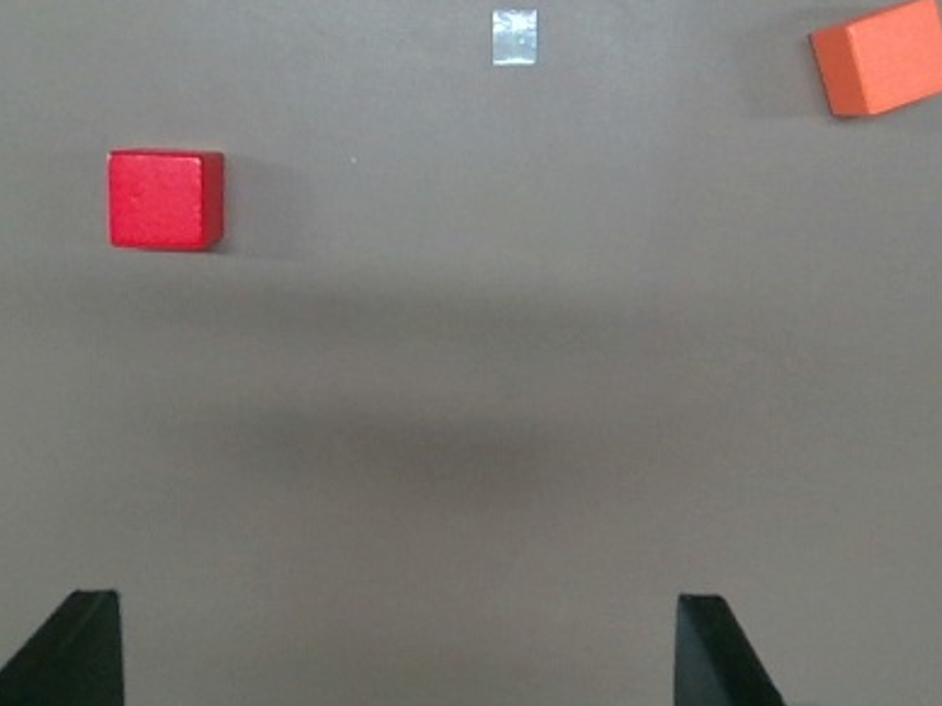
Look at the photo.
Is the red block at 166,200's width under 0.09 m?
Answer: yes
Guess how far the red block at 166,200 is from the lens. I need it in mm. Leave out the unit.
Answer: 490
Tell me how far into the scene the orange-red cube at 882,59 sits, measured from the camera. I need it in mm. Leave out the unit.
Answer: 487
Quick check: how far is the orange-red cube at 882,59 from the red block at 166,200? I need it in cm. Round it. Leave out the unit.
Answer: 38
